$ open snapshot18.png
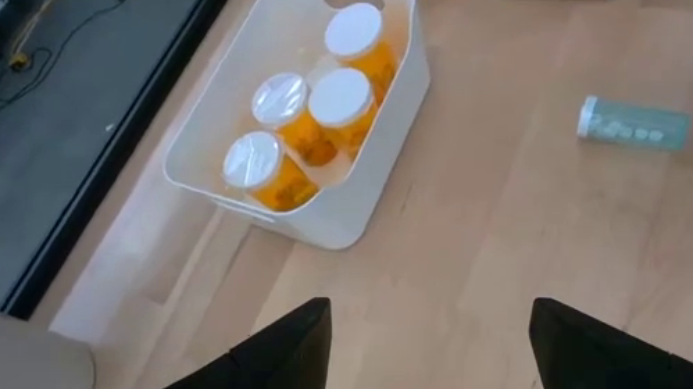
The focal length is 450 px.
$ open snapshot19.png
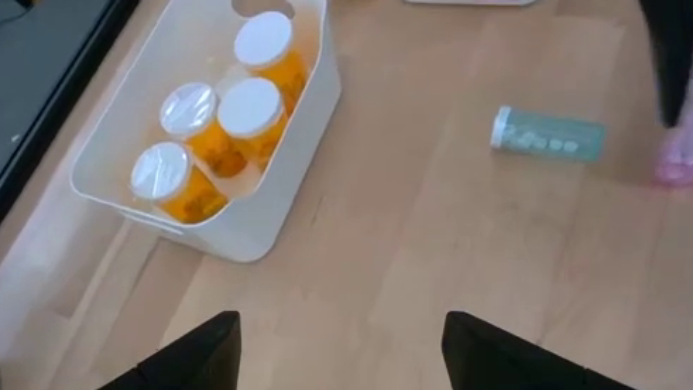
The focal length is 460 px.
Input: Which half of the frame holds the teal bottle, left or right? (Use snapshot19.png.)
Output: right
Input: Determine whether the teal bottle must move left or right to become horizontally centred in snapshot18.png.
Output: left
